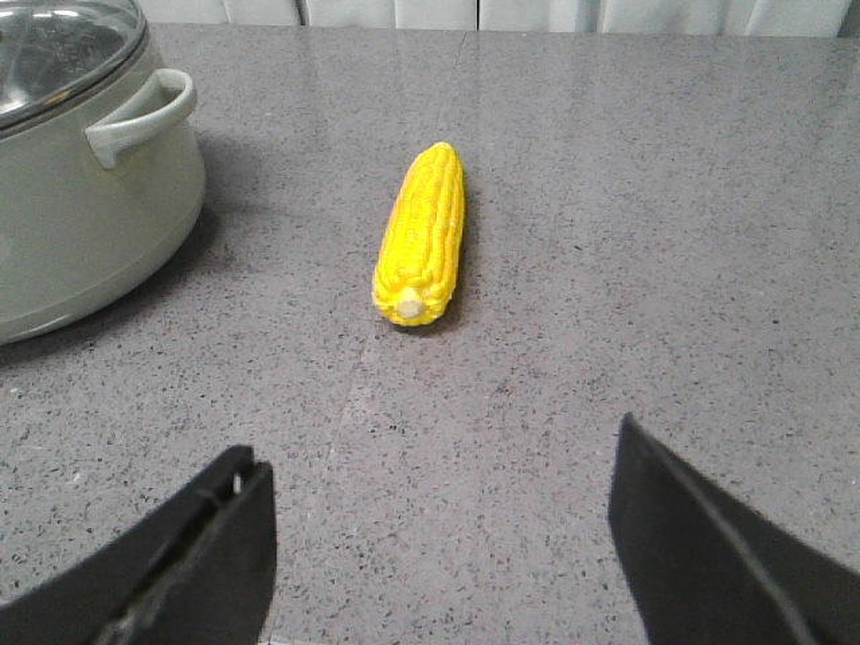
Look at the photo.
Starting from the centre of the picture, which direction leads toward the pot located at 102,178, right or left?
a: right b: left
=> b
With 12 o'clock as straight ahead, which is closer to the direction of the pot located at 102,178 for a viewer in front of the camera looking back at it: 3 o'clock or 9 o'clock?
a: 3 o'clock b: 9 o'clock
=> a
